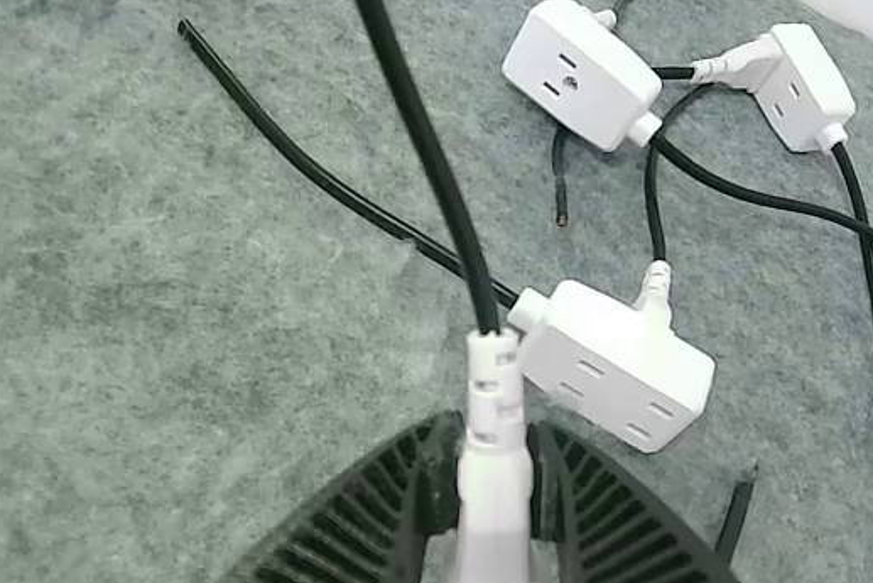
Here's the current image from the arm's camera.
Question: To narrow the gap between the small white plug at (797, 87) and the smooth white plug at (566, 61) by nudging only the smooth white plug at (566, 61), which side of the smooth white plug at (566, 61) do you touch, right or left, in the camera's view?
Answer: left

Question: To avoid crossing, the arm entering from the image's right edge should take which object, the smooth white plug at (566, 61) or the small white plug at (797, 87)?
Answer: the small white plug

